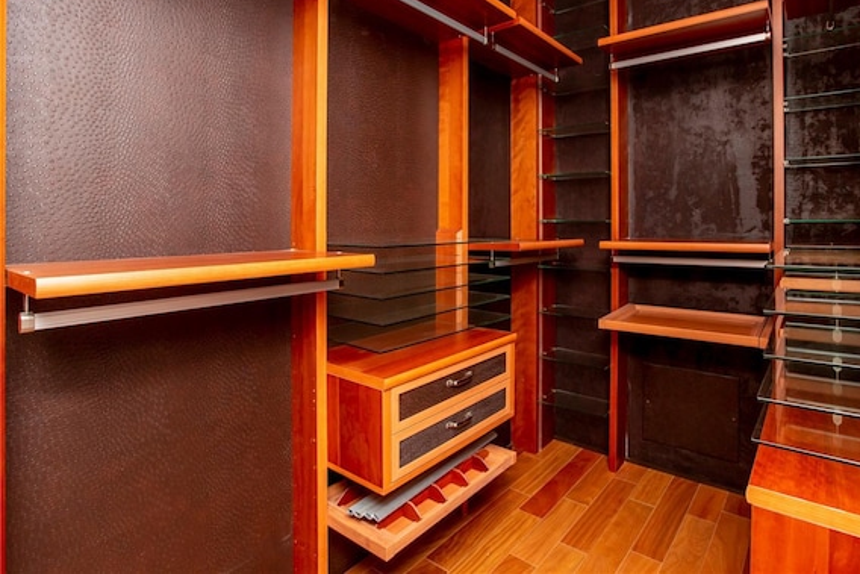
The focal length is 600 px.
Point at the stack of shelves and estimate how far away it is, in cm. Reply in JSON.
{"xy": [576, 215], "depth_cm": 289.1}
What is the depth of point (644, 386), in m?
2.729
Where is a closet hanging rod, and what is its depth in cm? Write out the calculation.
Position in the image: (161, 306)
Endpoints: (18, 321), (339, 282)
Span in the image = sqrt((339 - 18)^2 + (321 - 282)^2) = 323 px
True span: about 67.2 cm
Depth = focal length * true span / span in the image = 600 * 67.2 / 323 = 124.8 cm
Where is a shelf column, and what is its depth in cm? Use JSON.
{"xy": [529, 230], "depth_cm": 280.6}
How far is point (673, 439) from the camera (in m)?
2.645
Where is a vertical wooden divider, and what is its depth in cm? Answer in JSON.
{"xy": [309, 241], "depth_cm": 168.8}
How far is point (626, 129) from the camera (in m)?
2.709
